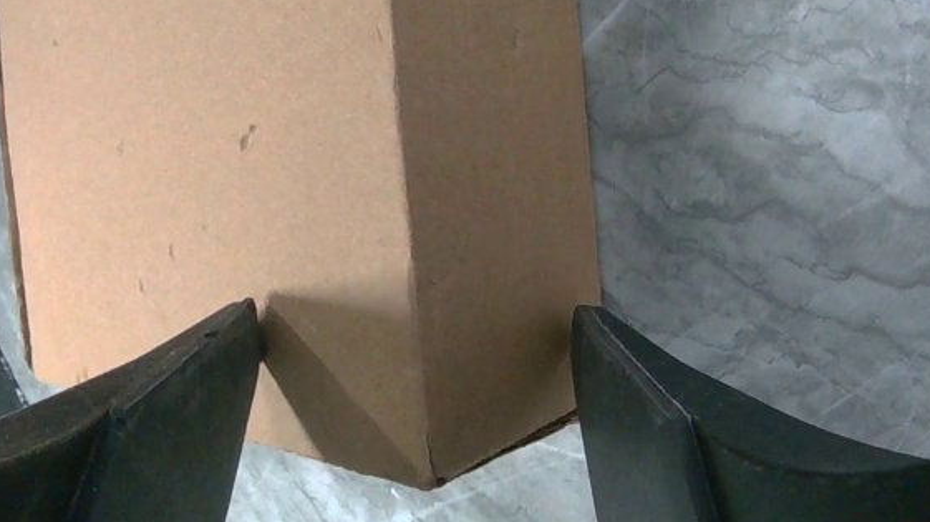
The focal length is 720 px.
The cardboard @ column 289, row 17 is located 6.5 centimeters from the end effector's fingertips.
